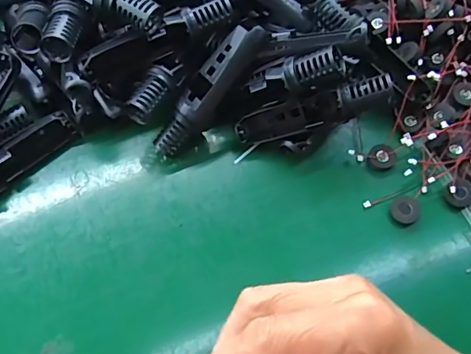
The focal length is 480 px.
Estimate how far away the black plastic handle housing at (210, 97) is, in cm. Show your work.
Edge pixels: (256, 26), (166, 157)
Physical span ≈ 12.6 cm
Span in pixels = sqrt((256 - 166)^2 + (157 - 26)^2) = 159 px
Depth = focal length * physical span / span in pixels = 480 * 12.6 / 159 = 38.0 cm
